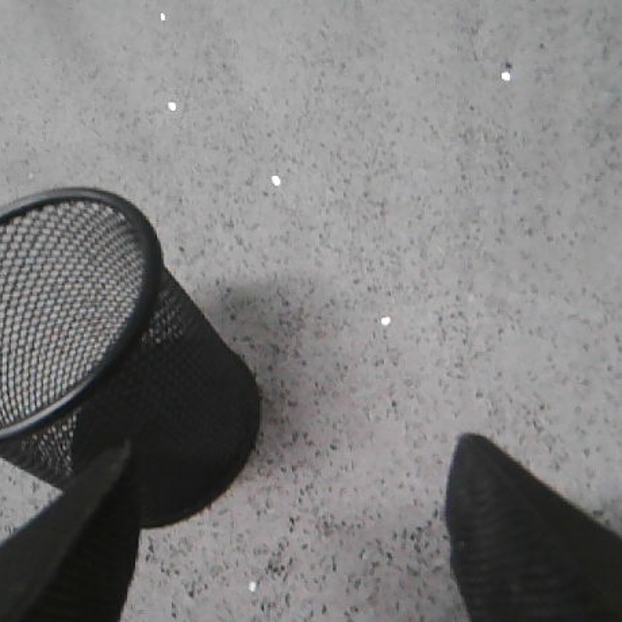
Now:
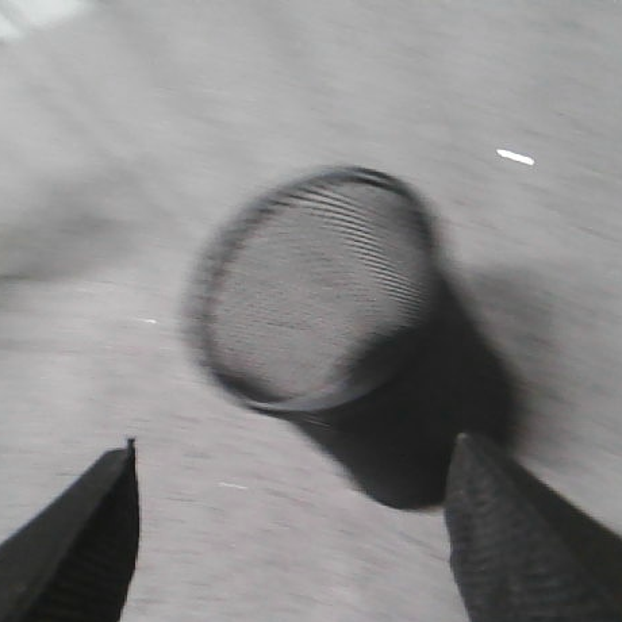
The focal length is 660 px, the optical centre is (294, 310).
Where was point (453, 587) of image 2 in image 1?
[199, 605]
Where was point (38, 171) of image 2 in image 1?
out of view
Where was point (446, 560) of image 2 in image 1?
[193, 579]
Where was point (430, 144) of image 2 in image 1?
[186, 164]
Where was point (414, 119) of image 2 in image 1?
[171, 140]
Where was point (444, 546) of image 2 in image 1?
[191, 565]
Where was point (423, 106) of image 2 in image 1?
[180, 127]
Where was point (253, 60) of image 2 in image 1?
[12, 78]
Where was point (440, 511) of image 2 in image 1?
[188, 530]
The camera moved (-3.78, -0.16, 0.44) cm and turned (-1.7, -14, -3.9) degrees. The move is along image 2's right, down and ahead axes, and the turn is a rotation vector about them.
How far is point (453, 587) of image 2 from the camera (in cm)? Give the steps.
Same point in image 1: (199, 605)
Lens distortion: small
Corrected for the turn = (199, 605) rotated by (1.7, 14, 3.9) degrees = (342, 578)
Shift in x = 342 - 453 = -111 px
Pixels from centre = 342 - 294 = 48 px
Depth = (focal length · move right - pixels from centre · move ahead) / shift = (660 · (-3.78) - 48 · 0.44) / (-111) = (-2494.8 - 21.12) / (-111) = -2515.92 / (-111) = 22.7 cm
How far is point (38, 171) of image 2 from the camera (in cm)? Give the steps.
Same point in image 1: out of view, so can't triangulate
Depth by eye ≈ 57.7 cm
